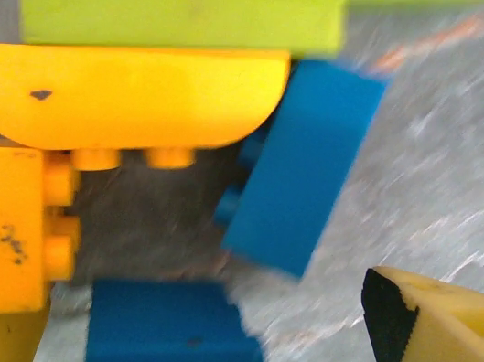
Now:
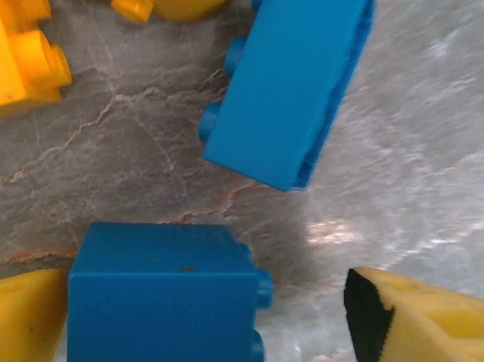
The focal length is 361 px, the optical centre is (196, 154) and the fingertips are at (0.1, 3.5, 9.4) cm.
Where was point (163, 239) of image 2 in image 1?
[164, 303]
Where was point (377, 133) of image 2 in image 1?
[361, 199]
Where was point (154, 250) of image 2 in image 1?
[159, 315]
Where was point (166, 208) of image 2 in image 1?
[166, 266]
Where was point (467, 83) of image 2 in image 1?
[440, 158]
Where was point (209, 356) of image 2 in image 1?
out of view
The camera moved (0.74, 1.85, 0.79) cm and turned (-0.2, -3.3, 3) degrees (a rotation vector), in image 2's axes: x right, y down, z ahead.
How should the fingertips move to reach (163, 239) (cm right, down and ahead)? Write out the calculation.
Same point in image 1: (164, 303)
Lens distortion: small
Corrected for the turn = (164, 303) rotated by (0.2, 3.3, -3) degrees = (193, 302)
Disparity in y = 302 - 239 = 63 px
Pixels from centre = 302 - 154 = 148 px
Depth = (focal length * move down - pixels from centre * move ahead) / disparity = (361 * 1.85 - 148 * 0.79) / 63 = (667.85 - 116.92) / 63 = 550.93 / 63 = 8.7 cm
Right of the camera = (x - centre x) * depth / focal length = (163 - 196) * 8.7 / 361 = -0.8 cm
Down from the camera = (y - centre y) * depth / focal length = (239 - 154) * 8.7 / 361 = 2.0 cm
From the fingertips = (right, down, depth) - fingertips = (-0.8, 2.0, 8.7) - (0.1, 3.5, 9.4) = (-0.9, -1.5, -0.7) cm
If I closed now, would that point be between the fingertips? maybe
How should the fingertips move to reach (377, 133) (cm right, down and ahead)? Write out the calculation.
Same point in image 1: (361, 199)
Lens distortion: small
Corrected for the turn = (361, 199) rotated by (0.2, 3.3, -3) degrees = (389, 190)
Disparity in y = 190 - 133 = 57 px
Pixels from centre = 190 - 154 = 36 px
Depth = (focal length * move down - pixels from centre * move ahead) / disparity = (361 * 1.85 - 36 * 0.79) / 57 = (667.85 - 28.44) / 57 = 639.41 / 57 = 11.2 cm
Right of the camera = (x - centre x) * depth / focal length = (377 - 196) * 11.2 / 361 = 5.6 cm
Down from the camera = (y - centre y) * depth / focal length = (133 - 154) * 11.2 / 361 = -0.7 cm
From the fingertips = (right, down, depth) - fingertips = (5.6, -0.7, 11.2) - (0.1, 3.5, 9.4) = (5.5, -4.2, 1.8) cm
If I closed now, would that point be between the fingertips? no
